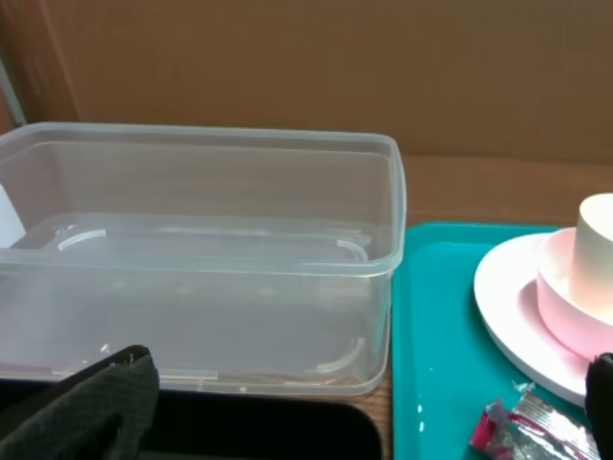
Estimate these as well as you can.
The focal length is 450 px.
How far ahead of your fingertips is the snack wrapper at pixel (x=526, y=432), counting only the way the gripper faces? Answer in a sentence.
Answer: Counting only the direction the gripper points, the snack wrapper at pixel (x=526, y=432) is ahead of the jaw tips by 0.074 m.
From the camera, how far is the teal tray at pixel (x=454, y=372)? Answer in a sentence.
Answer: From the lens, the teal tray at pixel (x=454, y=372) is about 0.293 m away.
how far is the snack wrapper at pixel (x=526, y=432) off the gripper line vertically in the hand cam
Answer in a sentence.
Answer: The up/down offset of the snack wrapper at pixel (x=526, y=432) from the tool axis, in the gripper's frame, is 0.115 m down.
In the approach direction, what's the distance between the fingertips and the bowl at pixel (x=559, y=309)? Answer in a sentence.
Answer: To be level with the bowl at pixel (x=559, y=309), the gripper must still advance 0.169 m.
can u tell if the bowl at pixel (x=559, y=309) is left or right of gripper
Answer in a sentence.
Answer: With the gripper as reference, the bowl at pixel (x=559, y=309) sits to the right.
Homework: given the wrist camera view, must the robot's hand move up or down to point directly at the teal tray at pixel (x=454, y=372)? Answer in a sentence.
Answer: In the wrist camera frame, the gripper points at the teal tray at pixel (x=454, y=372) by going down.
